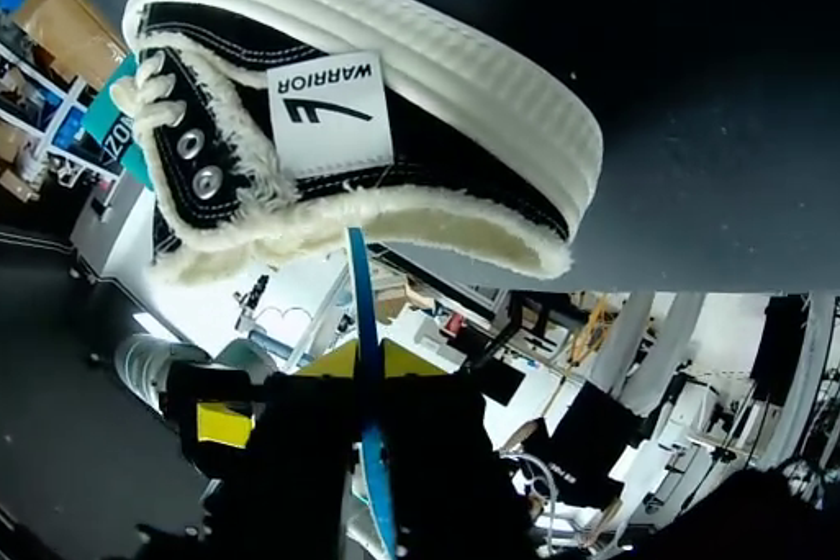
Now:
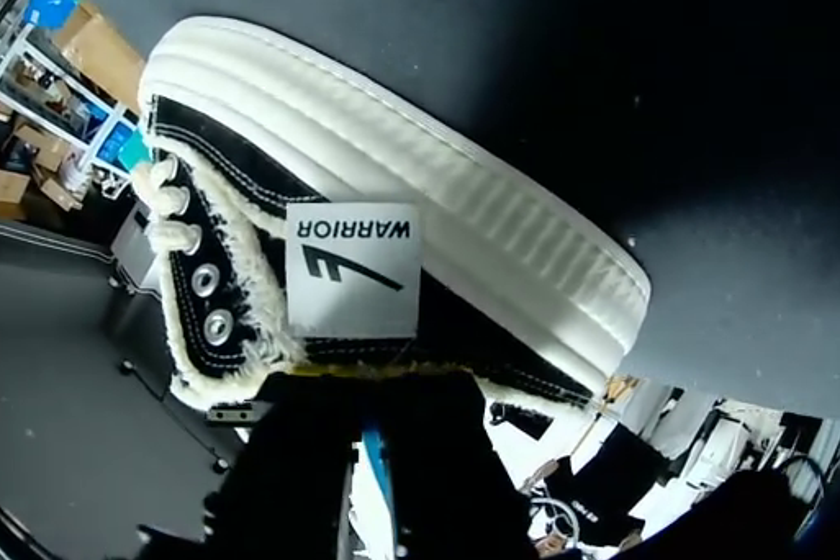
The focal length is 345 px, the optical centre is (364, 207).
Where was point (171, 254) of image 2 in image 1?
[155, 130]
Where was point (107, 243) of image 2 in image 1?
[65, 234]
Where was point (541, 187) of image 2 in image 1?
[490, 37]
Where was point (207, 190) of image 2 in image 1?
[194, 65]
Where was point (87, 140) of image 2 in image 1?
[42, 127]
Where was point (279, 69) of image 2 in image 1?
out of view
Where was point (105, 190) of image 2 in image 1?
[61, 179]
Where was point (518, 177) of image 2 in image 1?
[470, 30]
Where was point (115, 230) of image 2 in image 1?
[73, 220]
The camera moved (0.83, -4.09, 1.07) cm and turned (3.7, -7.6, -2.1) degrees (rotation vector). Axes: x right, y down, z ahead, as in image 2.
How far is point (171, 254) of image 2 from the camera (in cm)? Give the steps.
Same point in image 1: (155, 130)
Lens distortion: too large to triangulate
Depth: about 11.4 cm
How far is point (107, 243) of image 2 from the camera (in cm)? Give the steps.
Same point in image 1: (65, 234)
Lens distortion: too large to triangulate
Depth: about 314.6 cm
